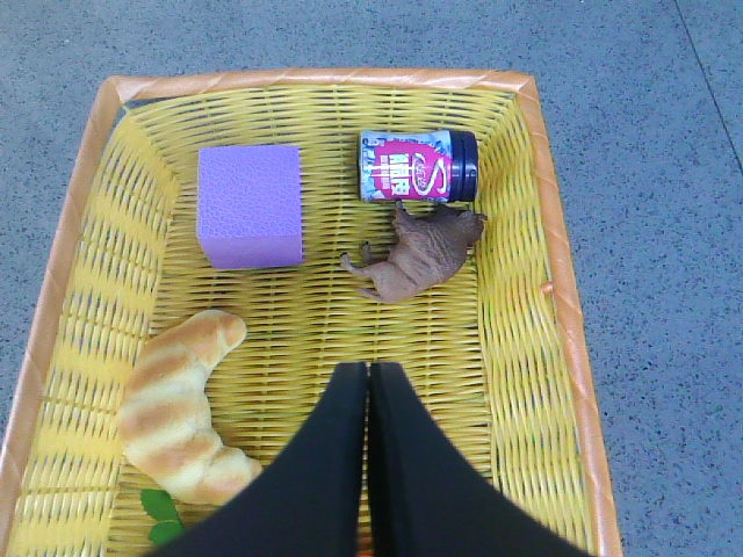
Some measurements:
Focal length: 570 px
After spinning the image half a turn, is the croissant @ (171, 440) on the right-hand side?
yes

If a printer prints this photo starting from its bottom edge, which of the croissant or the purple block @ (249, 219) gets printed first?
the croissant

